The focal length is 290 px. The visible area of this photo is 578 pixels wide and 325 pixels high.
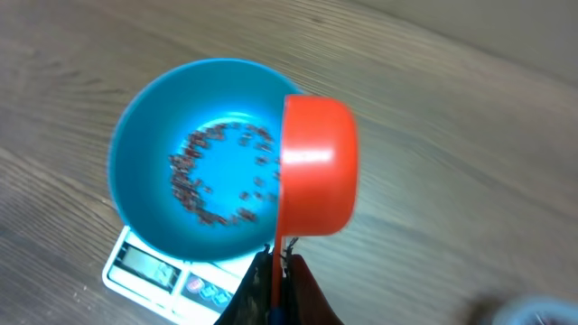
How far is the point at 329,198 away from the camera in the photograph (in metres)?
0.09

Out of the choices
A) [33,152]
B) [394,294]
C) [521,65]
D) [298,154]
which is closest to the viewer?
[298,154]

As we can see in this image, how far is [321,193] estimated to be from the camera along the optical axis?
92mm

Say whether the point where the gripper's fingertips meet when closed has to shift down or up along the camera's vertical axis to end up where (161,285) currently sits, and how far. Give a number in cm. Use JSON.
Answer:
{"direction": "down", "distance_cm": 8.5}

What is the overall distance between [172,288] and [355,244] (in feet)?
0.61

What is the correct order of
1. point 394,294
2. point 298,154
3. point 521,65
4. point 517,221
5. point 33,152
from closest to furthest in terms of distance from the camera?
point 298,154, point 394,294, point 517,221, point 33,152, point 521,65

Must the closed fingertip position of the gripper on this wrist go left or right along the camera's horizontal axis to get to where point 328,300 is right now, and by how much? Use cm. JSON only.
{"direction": "right", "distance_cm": 4.1}

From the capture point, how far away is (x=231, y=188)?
0.933 feet

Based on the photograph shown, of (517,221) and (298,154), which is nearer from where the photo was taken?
(298,154)

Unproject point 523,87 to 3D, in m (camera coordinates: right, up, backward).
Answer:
(0.293, 0.092, -0.359)

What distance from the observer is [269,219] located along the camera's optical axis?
0.872ft

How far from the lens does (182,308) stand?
0.900 feet

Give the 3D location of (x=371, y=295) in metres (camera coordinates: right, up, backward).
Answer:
(0.085, -0.134, -0.291)

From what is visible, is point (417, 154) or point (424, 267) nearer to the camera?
point (424, 267)

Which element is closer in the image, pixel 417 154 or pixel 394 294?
pixel 394 294

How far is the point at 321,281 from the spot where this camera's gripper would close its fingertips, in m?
0.22

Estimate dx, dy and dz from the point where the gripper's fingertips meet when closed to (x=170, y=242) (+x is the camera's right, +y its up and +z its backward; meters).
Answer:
(-0.090, -0.028, -0.131)

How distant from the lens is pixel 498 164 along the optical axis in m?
0.33

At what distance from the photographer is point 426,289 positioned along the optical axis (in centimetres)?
29.2

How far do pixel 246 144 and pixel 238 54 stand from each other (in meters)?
0.15

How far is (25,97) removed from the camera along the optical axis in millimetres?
359

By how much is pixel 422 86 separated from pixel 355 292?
253mm

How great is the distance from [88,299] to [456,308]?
0.37 metres

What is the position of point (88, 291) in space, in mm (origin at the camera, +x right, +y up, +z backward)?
(-201, -132, -294)

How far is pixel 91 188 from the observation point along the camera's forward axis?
12.79 inches

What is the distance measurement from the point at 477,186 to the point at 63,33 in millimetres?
550

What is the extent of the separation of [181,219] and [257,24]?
27.1 centimetres
